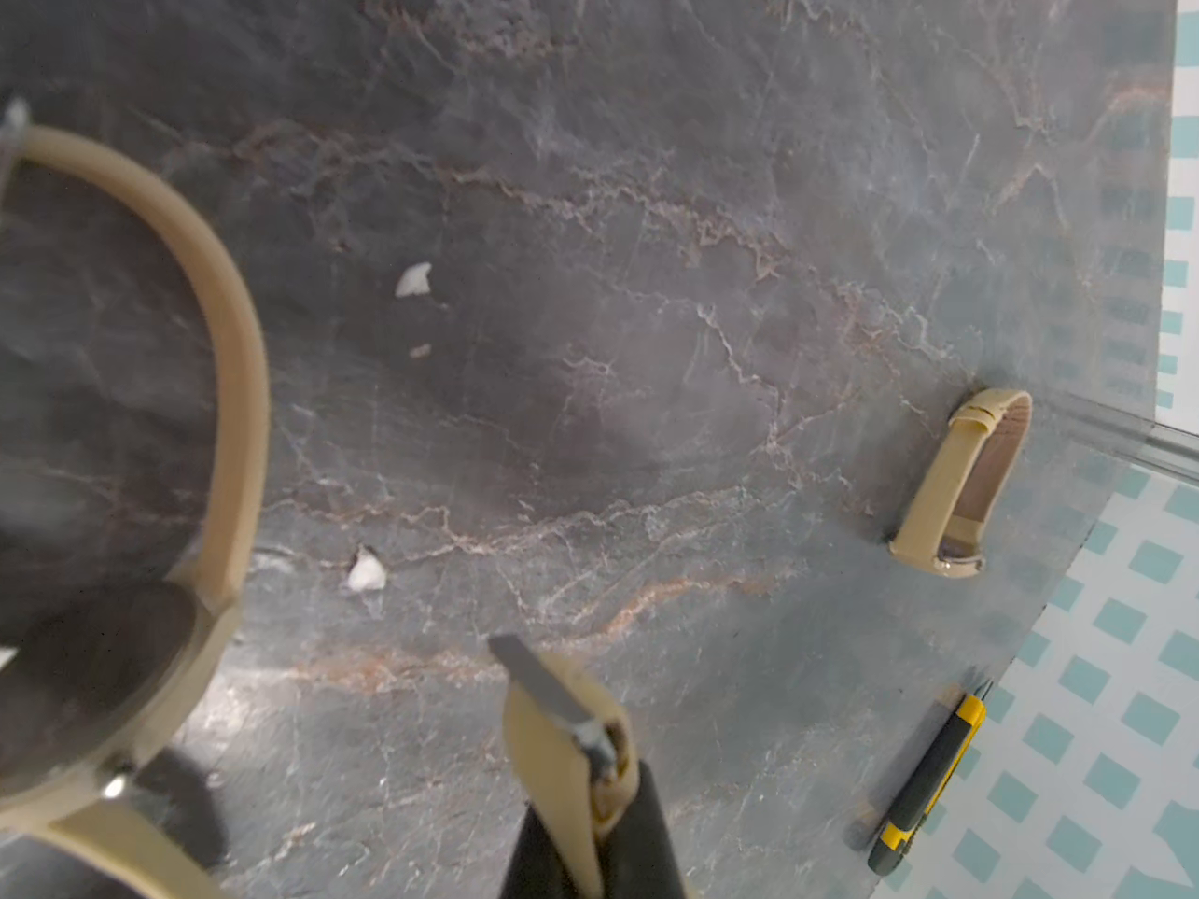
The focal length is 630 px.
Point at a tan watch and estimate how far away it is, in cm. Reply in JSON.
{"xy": [935, 542], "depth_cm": 25.2}
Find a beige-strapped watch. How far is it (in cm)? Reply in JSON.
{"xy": [58, 729], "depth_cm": 7.9}
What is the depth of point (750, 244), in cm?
15.7
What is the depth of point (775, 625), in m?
0.244
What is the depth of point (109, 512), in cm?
9.5
